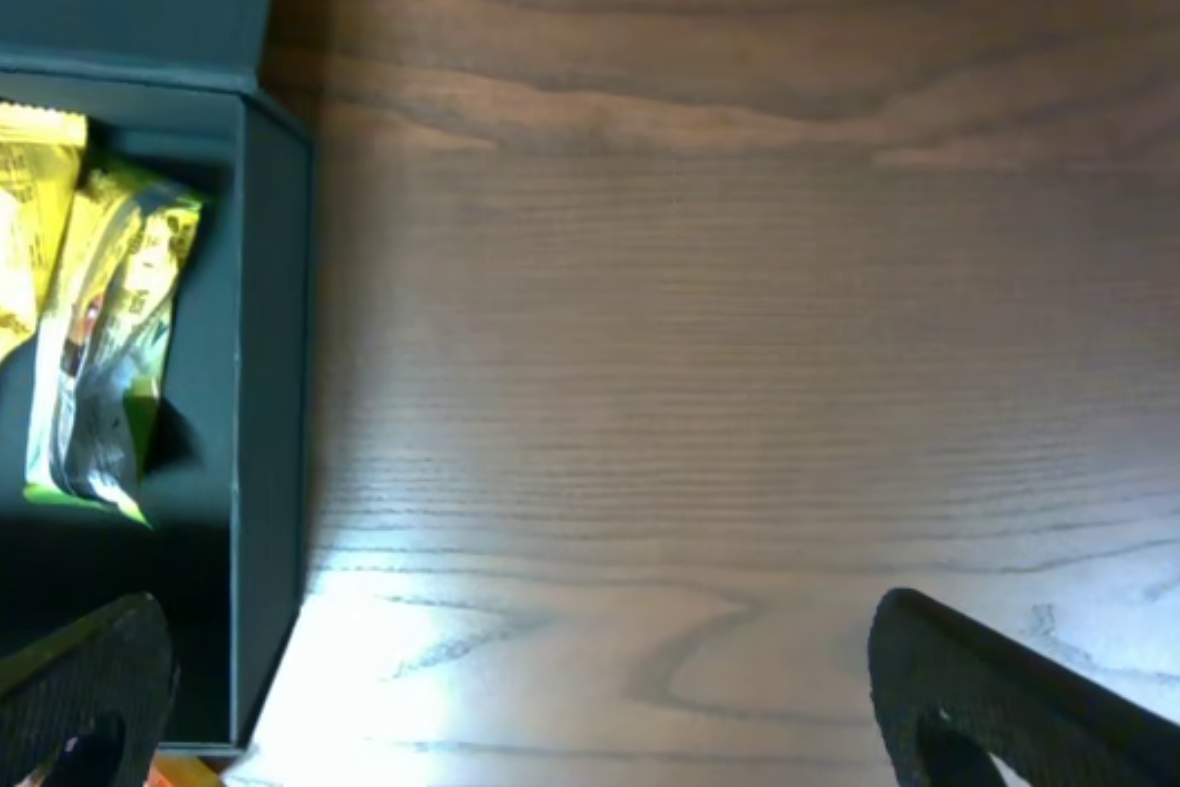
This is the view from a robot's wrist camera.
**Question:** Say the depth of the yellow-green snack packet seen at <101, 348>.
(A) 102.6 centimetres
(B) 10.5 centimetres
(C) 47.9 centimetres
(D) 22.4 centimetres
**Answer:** D

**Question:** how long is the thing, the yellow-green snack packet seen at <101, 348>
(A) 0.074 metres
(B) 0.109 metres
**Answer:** B

